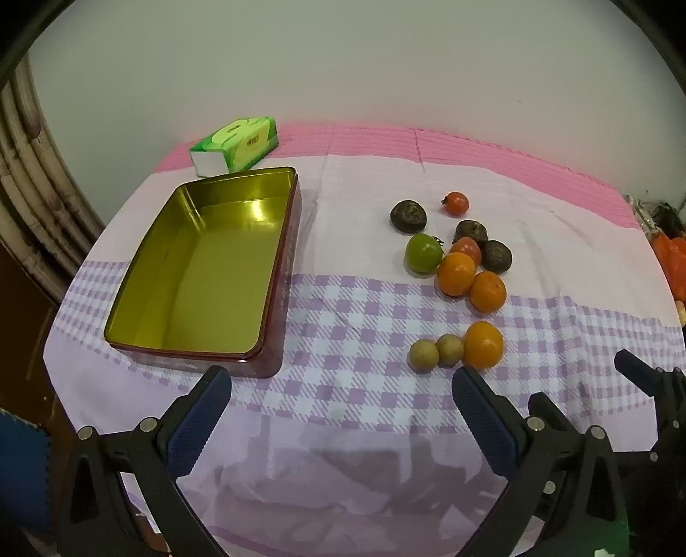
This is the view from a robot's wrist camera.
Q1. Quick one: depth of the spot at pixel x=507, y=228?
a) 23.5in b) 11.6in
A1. b)

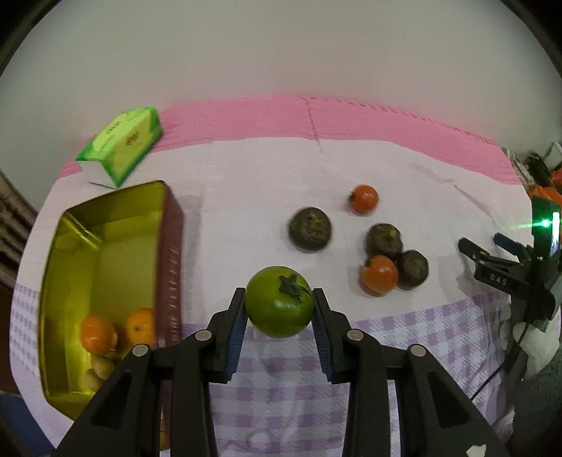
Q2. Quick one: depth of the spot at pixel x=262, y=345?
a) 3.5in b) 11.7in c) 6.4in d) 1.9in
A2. c)

